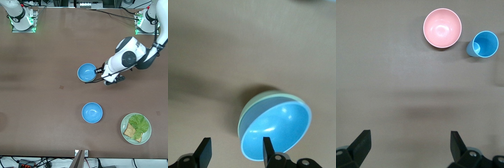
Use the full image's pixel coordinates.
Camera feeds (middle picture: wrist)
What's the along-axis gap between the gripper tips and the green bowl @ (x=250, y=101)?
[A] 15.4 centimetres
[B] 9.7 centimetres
B
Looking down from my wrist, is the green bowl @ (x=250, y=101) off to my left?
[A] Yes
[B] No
B
